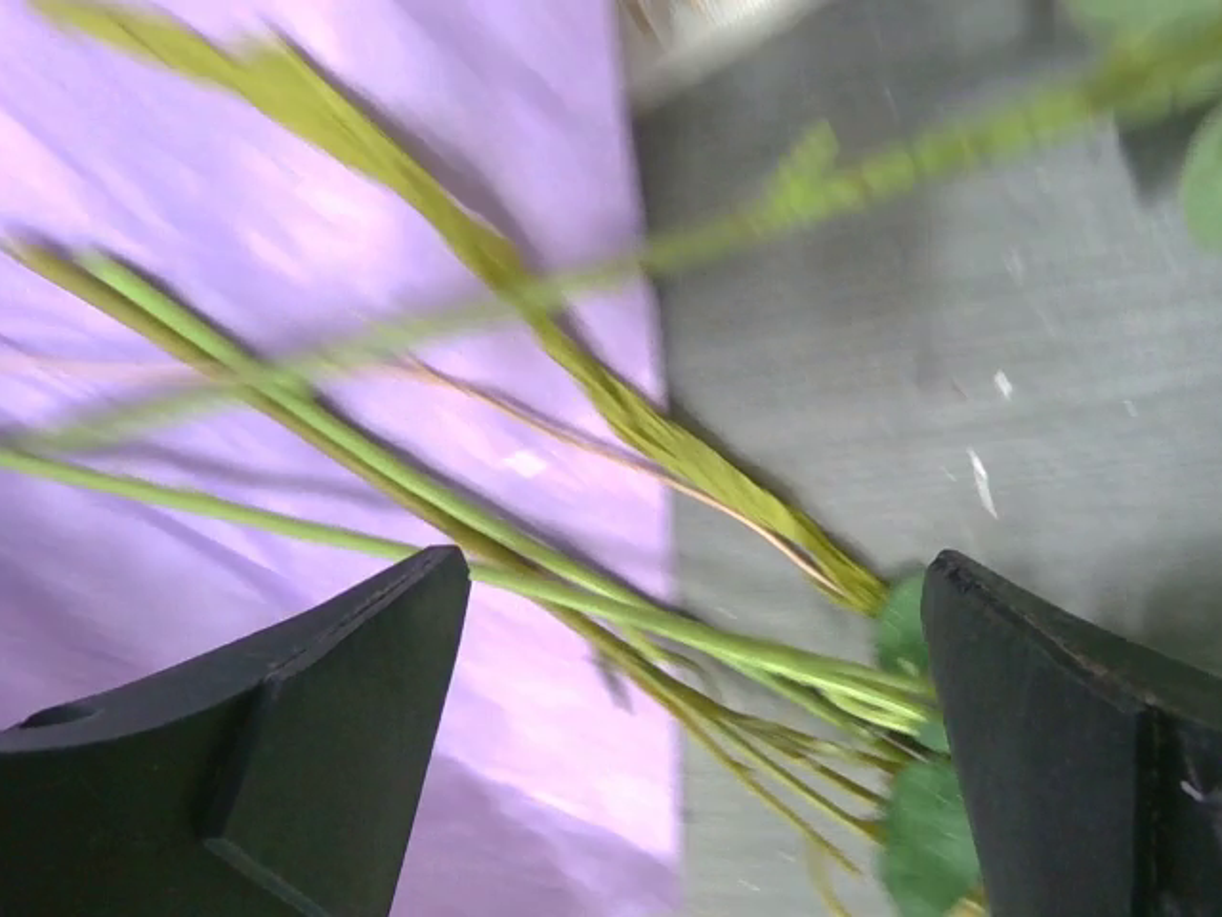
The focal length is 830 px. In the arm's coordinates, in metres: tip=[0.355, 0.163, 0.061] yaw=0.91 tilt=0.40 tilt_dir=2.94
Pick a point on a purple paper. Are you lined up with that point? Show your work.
Purple paper: pixel (75, 587)
Spot straight below the gripper: (726, 451)
Gap right in the image ≈ -0.200 m
Gap up in the image ≈ -0.065 m
Image right, in the arm's axes = (cos(yaw), sin(yaw)) = (cos(0.91), sin(0.91)) = (0.614, 0.790)
Image up, in the arm's axes = (-sin(yaw), cos(yaw)) = (-0.790, 0.614)
Move = gap right × image right + gap up × image up = -0.200 × (0.614, 0.790) + (-0.065) × (-0.790, 0.614) = (-0.071, -0.198) m
New position = tip + move = (0.355, 0.163) + (-0.071, -0.198) = (0.284, -0.035) m
Length of the move = √((-0.071)² + (-0.198)²) = 0.210 m
Lined up (within 0.02 m)? 0.210 ≥ 0.02, so no
